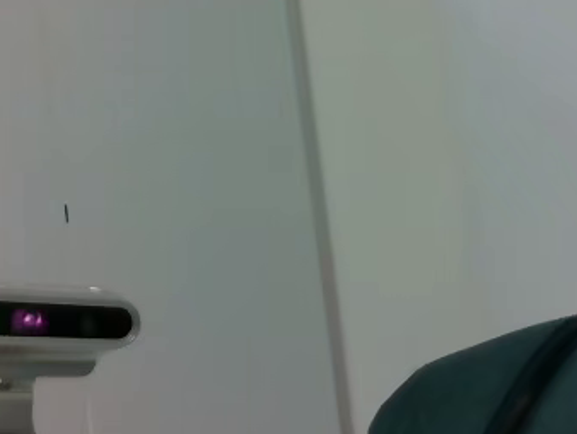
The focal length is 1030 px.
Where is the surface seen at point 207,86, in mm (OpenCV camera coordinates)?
(-125, -202, 1601)

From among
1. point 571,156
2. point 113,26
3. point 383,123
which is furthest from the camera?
point 113,26

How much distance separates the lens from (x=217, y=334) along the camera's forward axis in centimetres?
156.4

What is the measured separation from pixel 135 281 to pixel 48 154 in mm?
229

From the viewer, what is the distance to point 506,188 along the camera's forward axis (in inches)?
41.56

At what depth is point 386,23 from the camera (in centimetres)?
129.9

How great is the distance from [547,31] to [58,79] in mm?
850

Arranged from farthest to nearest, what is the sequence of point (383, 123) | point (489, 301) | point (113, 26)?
point (113, 26), point (383, 123), point (489, 301)

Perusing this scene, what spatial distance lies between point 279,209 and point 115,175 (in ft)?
0.829

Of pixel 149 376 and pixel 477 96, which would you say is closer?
pixel 477 96

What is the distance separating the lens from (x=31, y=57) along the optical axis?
1.569 m

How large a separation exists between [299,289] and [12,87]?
20.63 inches

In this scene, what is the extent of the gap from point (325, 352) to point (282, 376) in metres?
0.074

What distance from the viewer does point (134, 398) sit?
5.052 feet

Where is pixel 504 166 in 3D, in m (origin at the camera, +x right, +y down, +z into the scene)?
(0.223, -0.052, 1.055)

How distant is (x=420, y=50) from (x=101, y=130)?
22.45 inches

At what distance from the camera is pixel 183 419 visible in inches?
60.86

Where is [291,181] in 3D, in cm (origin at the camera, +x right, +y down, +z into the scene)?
(0.4, -5.4, 160.2)

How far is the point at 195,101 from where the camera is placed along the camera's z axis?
159.7 centimetres

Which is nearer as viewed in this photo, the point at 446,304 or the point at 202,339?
the point at 446,304

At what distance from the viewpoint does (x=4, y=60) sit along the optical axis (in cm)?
156.3

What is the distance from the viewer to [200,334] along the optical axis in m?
1.561
